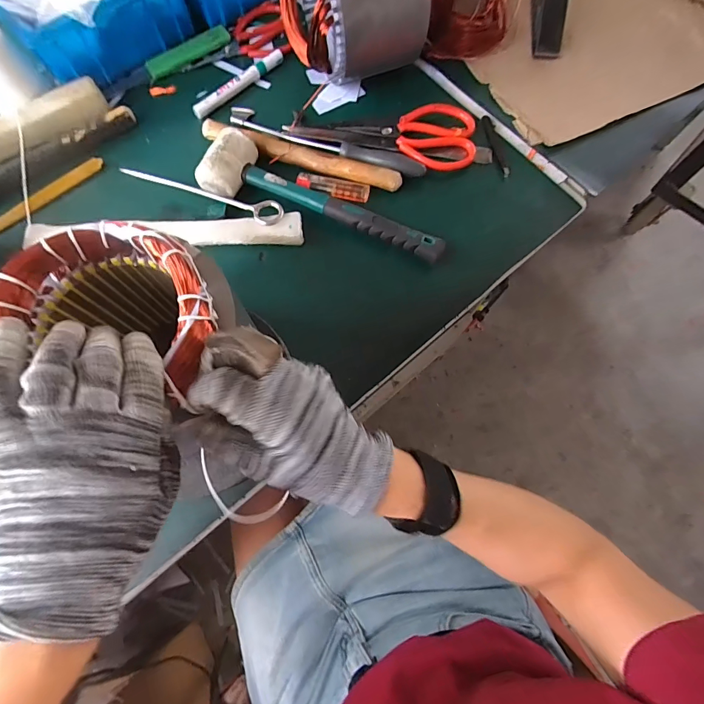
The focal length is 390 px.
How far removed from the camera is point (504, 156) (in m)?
0.469

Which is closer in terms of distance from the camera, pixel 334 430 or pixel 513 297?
pixel 334 430

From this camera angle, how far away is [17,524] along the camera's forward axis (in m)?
0.180

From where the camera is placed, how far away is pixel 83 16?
1.393 ft

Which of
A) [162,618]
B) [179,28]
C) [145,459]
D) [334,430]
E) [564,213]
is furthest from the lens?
[162,618]

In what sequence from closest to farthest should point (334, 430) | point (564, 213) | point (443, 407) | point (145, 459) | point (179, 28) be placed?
1. point (145, 459)
2. point (334, 430)
3. point (564, 213)
4. point (179, 28)
5. point (443, 407)

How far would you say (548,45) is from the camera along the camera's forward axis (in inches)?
20.05

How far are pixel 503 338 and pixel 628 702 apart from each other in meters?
1.033

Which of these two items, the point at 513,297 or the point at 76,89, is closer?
the point at 76,89

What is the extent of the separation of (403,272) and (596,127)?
30.7 cm

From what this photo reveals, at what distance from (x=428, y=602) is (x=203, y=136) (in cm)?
62.3

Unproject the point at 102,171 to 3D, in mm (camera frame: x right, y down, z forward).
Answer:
(-305, -221, 475)

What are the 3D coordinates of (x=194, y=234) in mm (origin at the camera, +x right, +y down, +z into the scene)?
(-174, -130, 429)

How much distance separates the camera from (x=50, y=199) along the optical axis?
0.462 metres

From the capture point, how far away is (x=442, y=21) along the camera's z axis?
0.447 m

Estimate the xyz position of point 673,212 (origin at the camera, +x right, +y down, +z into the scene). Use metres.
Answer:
(0.926, -0.403, 1.121)

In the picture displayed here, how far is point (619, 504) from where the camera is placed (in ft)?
3.159

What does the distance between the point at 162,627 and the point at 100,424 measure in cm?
98.5

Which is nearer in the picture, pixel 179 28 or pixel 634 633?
pixel 634 633

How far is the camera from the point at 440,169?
0.470 metres

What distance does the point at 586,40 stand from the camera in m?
0.503

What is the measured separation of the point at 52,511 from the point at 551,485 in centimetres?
110.0

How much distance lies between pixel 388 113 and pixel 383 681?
608 millimetres
